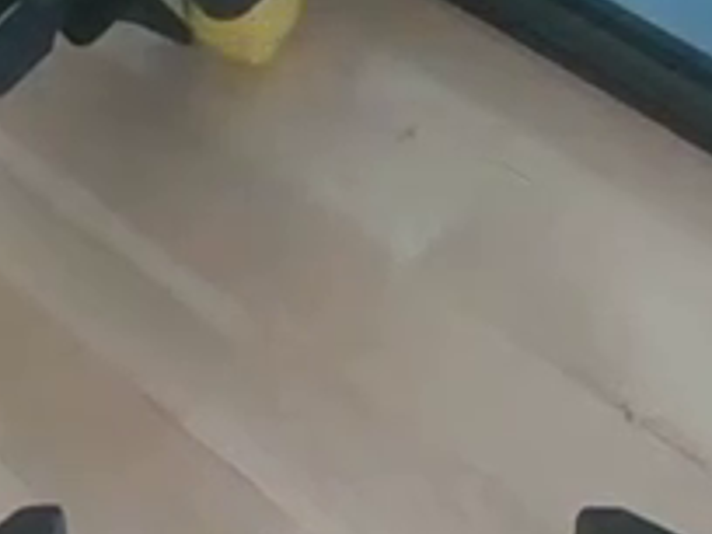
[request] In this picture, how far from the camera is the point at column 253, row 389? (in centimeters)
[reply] 37.4
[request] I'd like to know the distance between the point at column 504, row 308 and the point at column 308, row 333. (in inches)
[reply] 2.6
